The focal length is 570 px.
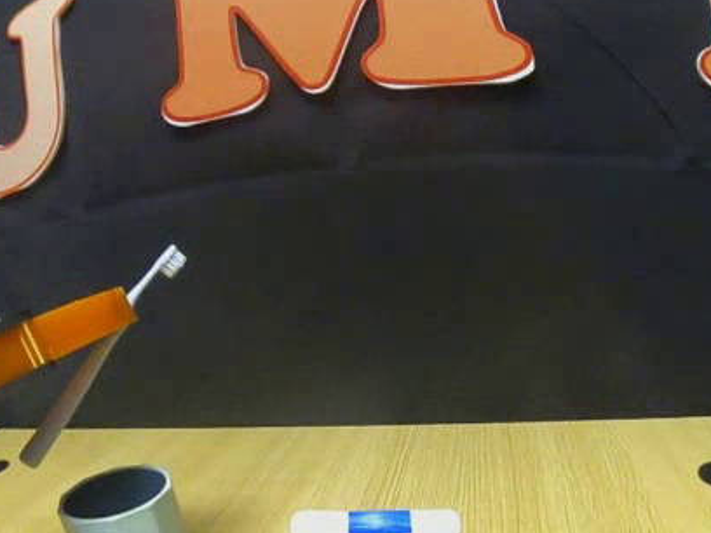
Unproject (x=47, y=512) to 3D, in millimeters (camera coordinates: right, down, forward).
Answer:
(-303, 243, 430)

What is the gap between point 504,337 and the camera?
51.0cm

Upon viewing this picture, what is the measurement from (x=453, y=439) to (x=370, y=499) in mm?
127

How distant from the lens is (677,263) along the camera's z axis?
1.471ft

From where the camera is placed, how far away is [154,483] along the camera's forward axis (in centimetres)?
29.9

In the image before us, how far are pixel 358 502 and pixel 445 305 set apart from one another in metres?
0.221

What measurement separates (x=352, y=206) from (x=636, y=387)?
333mm

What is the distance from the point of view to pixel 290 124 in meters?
0.521

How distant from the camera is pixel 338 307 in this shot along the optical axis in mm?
549

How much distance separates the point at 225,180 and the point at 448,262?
0.237m

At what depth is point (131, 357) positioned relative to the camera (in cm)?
62.9

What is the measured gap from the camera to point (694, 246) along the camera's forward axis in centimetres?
44.0

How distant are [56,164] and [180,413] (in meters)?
0.383

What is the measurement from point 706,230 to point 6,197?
0.786 m

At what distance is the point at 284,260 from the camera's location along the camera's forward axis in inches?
21.78

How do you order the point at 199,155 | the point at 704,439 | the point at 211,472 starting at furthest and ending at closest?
the point at 199,155
the point at 211,472
the point at 704,439

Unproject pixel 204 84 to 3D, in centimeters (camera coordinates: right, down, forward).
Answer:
(-14.9, -22.0, 53.2)

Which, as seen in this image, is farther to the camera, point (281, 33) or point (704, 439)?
point (281, 33)

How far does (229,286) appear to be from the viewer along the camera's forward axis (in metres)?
0.575

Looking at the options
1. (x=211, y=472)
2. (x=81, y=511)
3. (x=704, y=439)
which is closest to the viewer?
(x=81, y=511)

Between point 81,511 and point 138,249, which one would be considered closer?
point 81,511

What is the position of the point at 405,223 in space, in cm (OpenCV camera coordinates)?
(4.4, -4.6, 51.3)

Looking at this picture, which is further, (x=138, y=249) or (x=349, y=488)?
(x=138, y=249)
